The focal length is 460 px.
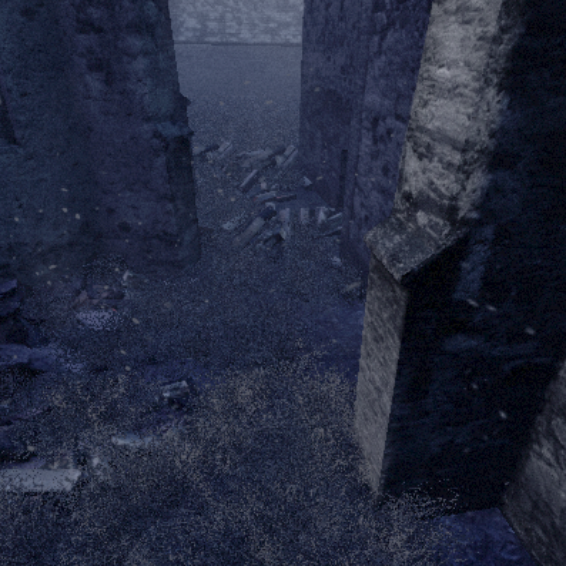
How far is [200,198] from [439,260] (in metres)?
7.67

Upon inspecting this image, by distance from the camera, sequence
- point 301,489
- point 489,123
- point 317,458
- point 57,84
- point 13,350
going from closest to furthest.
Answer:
point 489,123 < point 301,489 < point 317,458 < point 13,350 < point 57,84

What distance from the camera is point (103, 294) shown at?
641 cm

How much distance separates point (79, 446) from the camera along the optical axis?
3.92 meters

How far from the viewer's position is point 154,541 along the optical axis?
300 centimetres

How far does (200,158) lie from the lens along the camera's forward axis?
12583 millimetres

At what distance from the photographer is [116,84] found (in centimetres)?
578

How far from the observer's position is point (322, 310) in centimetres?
638

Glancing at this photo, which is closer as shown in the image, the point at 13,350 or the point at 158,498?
the point at 158,498

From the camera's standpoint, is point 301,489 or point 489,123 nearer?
point 489,123

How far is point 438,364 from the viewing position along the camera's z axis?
9.26 feet

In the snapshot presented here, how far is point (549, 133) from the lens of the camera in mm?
2225

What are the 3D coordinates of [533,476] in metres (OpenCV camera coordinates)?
(1.86, 1.45, 3.28)

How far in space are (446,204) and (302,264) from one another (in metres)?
5.22

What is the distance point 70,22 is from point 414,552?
21.2 ft

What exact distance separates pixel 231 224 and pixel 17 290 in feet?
11.7

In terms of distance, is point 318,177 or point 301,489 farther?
point 318,177

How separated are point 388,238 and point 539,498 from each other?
7.44 ft

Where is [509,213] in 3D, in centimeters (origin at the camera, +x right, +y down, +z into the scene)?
(119, -36, 240)

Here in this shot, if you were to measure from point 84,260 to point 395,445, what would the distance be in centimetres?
546

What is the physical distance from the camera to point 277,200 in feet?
35.5

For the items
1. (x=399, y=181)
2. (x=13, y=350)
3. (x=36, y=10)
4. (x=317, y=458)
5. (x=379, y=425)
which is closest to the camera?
(x=399, y=181)

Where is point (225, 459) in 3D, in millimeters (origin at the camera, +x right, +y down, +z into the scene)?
(-471, 1473, 3696)
